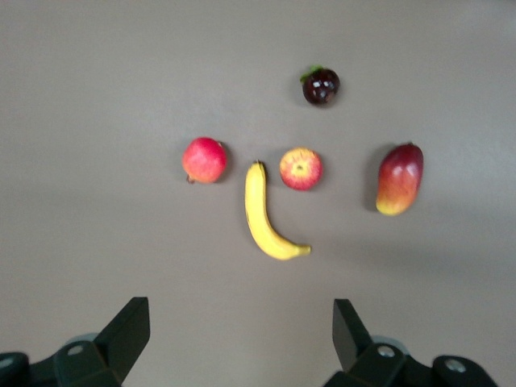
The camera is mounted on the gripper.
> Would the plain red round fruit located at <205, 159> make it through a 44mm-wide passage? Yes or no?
No.
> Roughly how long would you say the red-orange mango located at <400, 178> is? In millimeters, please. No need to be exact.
119
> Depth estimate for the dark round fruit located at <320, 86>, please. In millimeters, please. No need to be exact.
500
